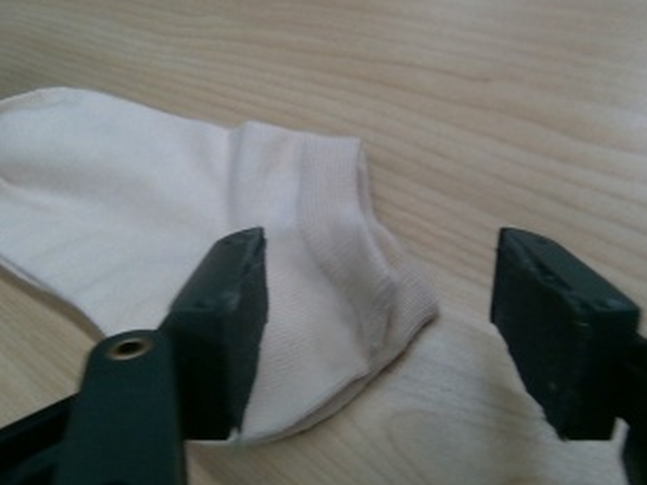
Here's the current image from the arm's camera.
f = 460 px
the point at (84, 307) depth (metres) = 0.141
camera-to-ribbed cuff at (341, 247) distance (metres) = 0.126
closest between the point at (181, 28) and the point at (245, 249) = point at (245, 249)
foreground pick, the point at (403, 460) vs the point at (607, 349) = point at (607, 349)
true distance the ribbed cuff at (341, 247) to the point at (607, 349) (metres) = 0.071
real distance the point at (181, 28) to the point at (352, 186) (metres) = 0.169
